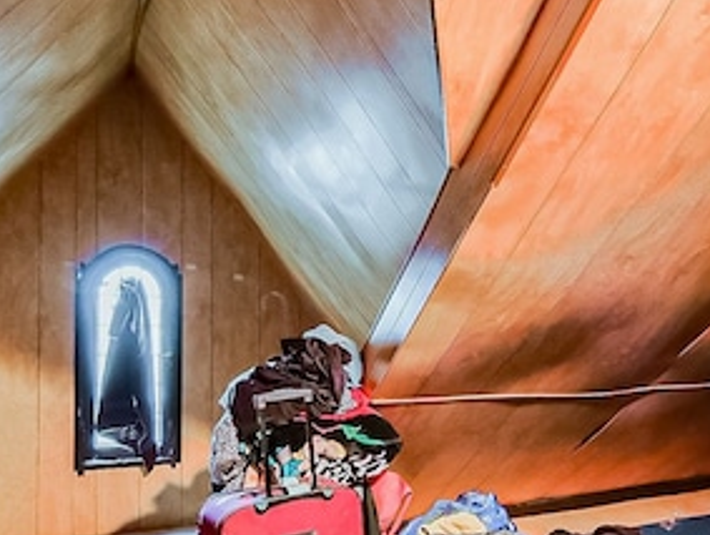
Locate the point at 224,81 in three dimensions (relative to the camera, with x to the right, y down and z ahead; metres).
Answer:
(-0.53, -0.78, 3.23)

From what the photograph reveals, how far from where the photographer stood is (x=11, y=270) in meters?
4.12

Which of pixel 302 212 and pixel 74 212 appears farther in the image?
pixel 74 212

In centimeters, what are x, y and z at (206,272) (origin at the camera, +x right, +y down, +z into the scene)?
(-84, 5, 442)

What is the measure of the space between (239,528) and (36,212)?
3.05m

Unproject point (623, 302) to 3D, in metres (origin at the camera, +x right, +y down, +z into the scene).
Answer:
(1.04, 0.14, 2.61)

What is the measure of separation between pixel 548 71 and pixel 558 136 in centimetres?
19

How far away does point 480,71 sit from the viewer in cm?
187

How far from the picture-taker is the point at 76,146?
14.0 feet

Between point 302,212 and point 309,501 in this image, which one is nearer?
point 309,501

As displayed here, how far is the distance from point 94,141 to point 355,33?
2645 millimetres

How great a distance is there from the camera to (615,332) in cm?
275

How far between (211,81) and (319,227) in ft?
2.65

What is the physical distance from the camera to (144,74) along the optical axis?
4.25 m

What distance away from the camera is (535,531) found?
3.36 meters

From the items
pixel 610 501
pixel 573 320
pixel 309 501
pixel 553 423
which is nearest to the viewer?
pixel 309 501

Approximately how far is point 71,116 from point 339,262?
1840mm

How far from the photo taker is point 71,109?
3990 mm

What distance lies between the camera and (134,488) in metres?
4.18

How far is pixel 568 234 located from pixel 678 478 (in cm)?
267

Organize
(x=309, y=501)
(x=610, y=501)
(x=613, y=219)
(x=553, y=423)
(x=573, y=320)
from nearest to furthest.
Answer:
(x=309, y=501) < (x=613, y=219) < (x=573, y=320) < (x=553, y=423) < (x=610, y=501)

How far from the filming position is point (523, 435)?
10.7 feet

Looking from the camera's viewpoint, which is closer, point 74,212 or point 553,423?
point 553,423
